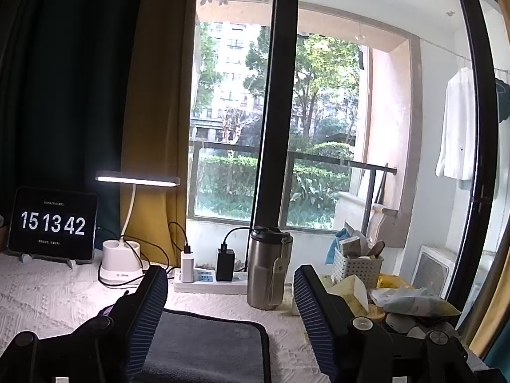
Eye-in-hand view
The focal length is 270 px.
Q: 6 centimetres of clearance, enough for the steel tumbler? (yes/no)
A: No.
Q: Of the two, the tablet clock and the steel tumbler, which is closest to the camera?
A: steel tumbler
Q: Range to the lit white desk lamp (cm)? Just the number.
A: 60
